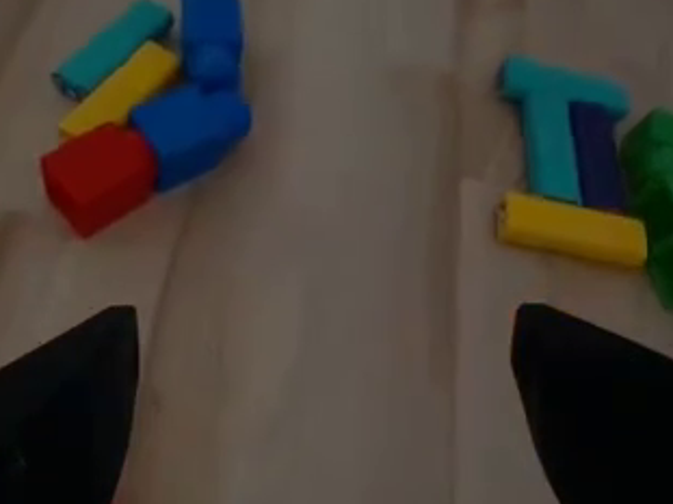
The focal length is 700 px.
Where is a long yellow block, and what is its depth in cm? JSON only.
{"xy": [552, 226], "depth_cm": 35.8}
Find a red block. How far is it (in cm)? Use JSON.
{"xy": [100, 167], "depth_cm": 31.6}
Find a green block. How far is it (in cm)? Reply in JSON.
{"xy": [143, 22], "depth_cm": 39.0}
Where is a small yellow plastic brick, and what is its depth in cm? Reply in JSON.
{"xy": [139, 81], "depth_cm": 36.5}
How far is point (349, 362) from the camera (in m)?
0.318
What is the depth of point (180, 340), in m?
0.311
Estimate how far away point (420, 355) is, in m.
0.326
